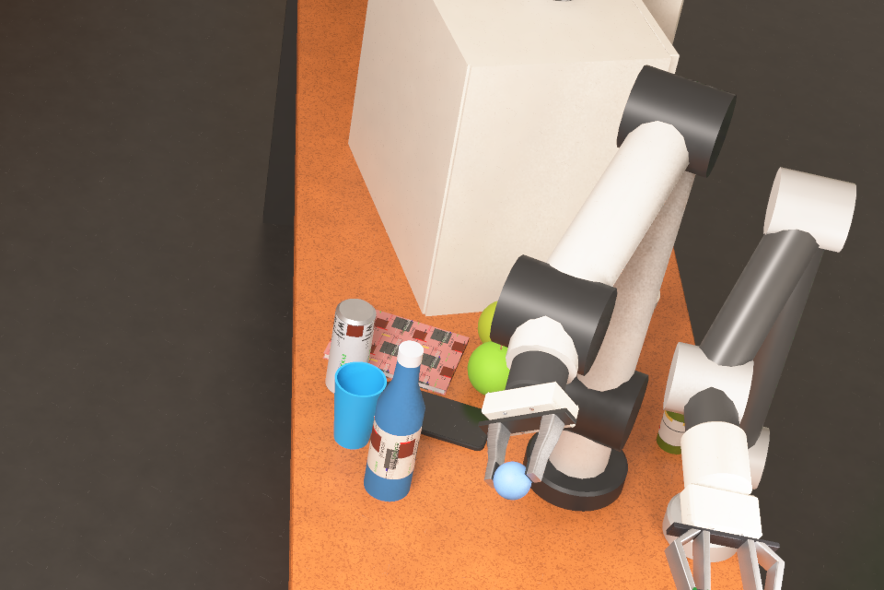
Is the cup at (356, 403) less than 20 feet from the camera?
Yes.
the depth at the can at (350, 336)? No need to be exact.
About 8 feet.
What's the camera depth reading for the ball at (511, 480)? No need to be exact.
About 7 feet.
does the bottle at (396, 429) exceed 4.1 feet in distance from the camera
Yes.
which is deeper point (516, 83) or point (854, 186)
Point (516, 83).
